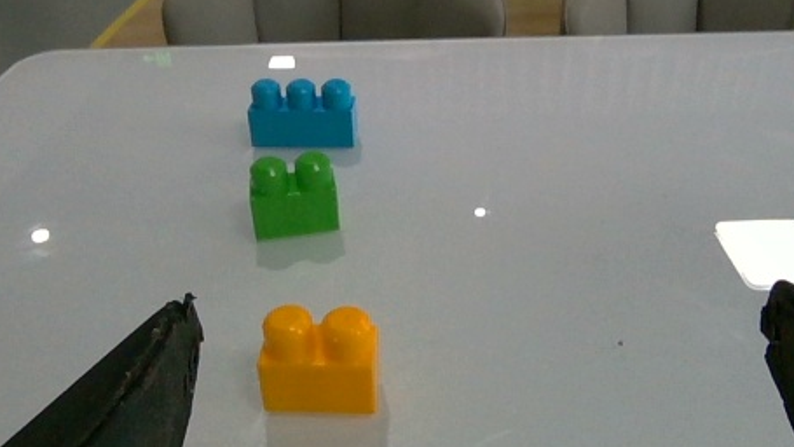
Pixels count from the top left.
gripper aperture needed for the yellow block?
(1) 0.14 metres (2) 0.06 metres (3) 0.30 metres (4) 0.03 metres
2

